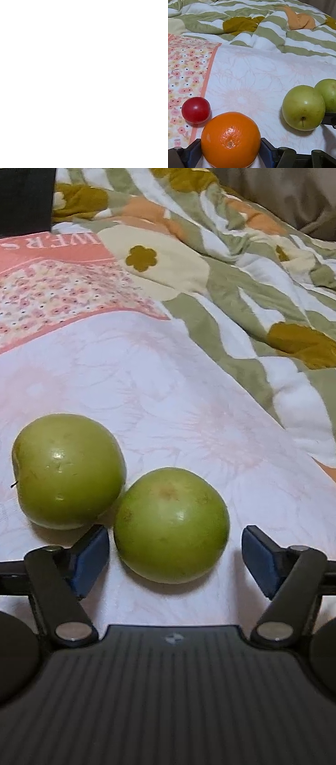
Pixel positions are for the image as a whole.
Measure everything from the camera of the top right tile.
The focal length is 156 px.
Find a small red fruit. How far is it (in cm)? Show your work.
Location: (196, 110)
Edges: (185, 121), (208, 101)
Apparent size = √((208 - 185)² + (121 - 101)²) = 30 px
Actual size ≈ 3.4 cm
Depth = focal length · actual size / apparent size = 156 · 3.4 / 30 = 17.7 cm
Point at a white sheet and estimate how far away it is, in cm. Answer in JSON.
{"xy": [262, 78], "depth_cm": 22.7}
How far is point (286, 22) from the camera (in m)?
0.62
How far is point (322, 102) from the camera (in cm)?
16.0
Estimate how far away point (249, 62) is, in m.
0.24
